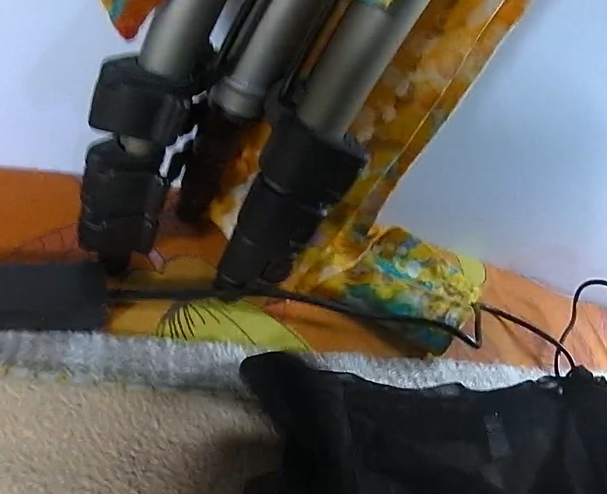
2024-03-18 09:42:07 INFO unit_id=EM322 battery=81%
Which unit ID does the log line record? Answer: The log line records the unit ID EM322.
Camera distance of the surface at (334, 259)? Measure in inches. Number only. Answer: 6.5
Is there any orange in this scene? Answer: Yes, there is orange on the patterned cloth.
For my depth test, please say which of the surface at (300, 111) and the surface at (199, 269) is the farther object. Answer: surface at (199, 269)
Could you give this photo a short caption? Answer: Folded tripod legs resting on a colourful patterned cloth, with black fabric in front.
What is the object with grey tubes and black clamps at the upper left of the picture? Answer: It looks like a folded tripod, with its grey legs and black leg locks showing.
What depth does the camera see the point seen at (10, 297) at? Measure in inches. Number only. Answer: 4.2
